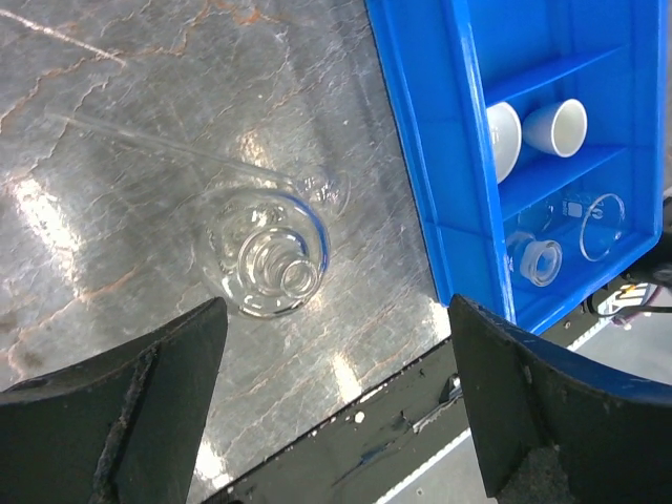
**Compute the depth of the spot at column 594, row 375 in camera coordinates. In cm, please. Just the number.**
7.7

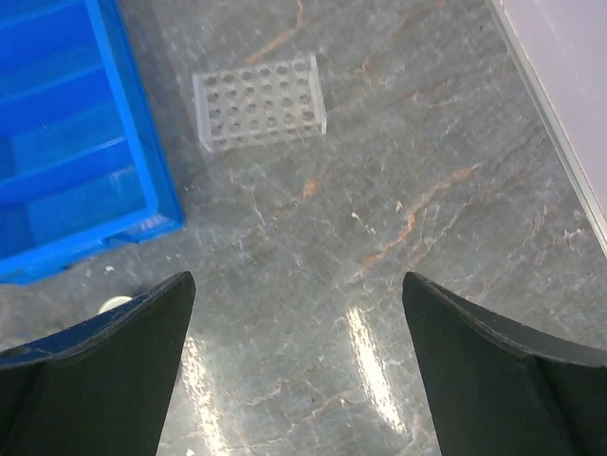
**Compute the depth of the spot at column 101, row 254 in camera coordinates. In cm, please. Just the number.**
39.5

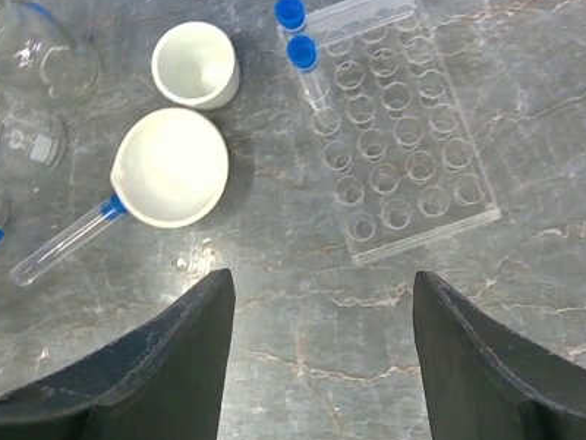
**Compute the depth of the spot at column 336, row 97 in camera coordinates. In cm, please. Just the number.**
32.4

